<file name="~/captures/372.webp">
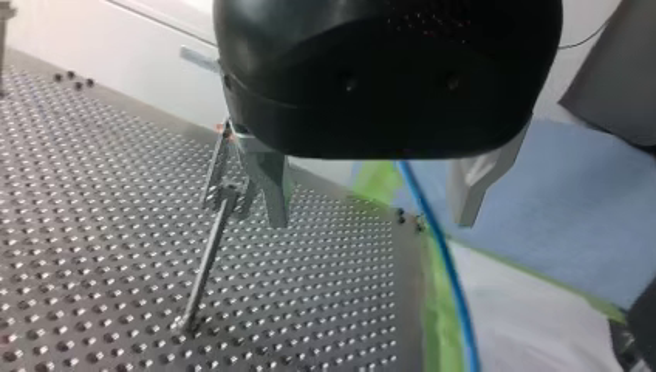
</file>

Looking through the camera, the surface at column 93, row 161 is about 51.2cm away.
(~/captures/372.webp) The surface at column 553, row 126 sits 110.4cm from the camera.
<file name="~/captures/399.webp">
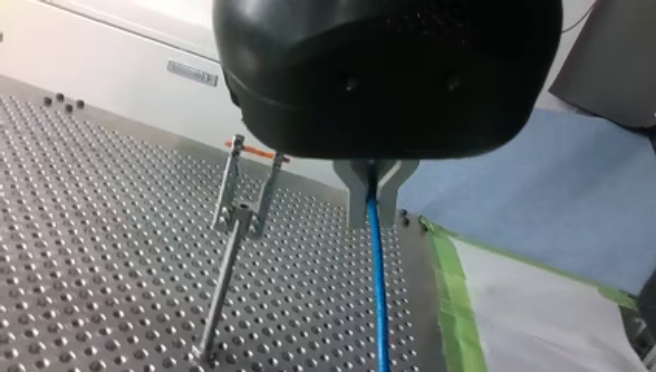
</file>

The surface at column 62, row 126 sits 60.2cm from the camera.
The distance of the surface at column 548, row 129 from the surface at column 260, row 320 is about 90.0cm.
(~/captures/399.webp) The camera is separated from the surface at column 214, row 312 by 33.1cm.
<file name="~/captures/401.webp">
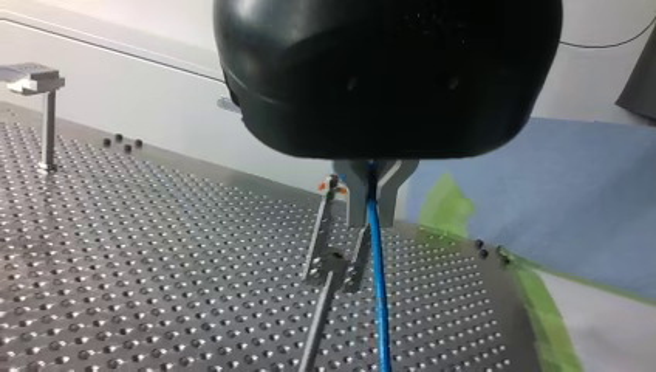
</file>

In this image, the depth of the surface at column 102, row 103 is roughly 114.0cm.
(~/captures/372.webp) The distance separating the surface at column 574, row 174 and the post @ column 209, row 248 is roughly 90.3cm.
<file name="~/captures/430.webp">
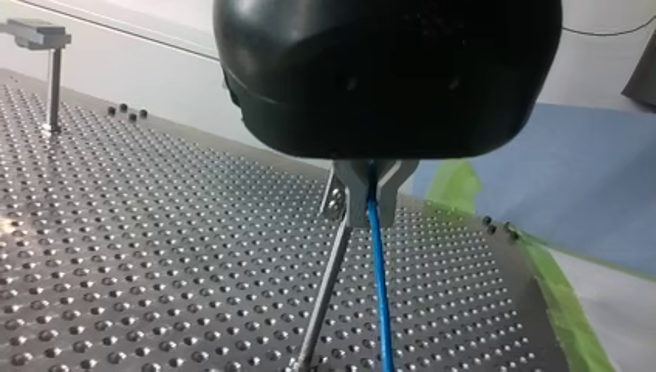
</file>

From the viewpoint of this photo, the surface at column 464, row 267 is 49.3cm away.
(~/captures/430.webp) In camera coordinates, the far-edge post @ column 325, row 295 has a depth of 27.3cm.
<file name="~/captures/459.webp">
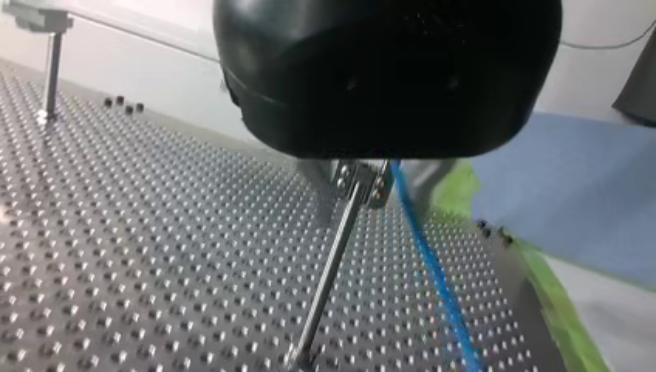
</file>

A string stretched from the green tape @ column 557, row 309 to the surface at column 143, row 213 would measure 40.2cm.
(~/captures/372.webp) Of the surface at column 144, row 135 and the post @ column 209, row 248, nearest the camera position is the post @ column 209, row 248.
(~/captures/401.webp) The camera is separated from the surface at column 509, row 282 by 57.5cm.
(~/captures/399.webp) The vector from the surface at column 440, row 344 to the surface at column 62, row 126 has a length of 52.6cm.
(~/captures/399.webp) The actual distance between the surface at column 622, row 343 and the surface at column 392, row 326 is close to 37.9cm.
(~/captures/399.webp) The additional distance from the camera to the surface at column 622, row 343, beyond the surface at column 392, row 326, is 17.4cm.
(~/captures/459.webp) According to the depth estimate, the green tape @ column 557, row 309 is 47.1cm from the camera.
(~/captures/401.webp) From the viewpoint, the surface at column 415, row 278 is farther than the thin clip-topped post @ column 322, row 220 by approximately 27.5cm.
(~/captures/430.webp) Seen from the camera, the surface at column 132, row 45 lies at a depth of 109.0cm.
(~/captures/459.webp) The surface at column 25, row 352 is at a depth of 22.8cm.
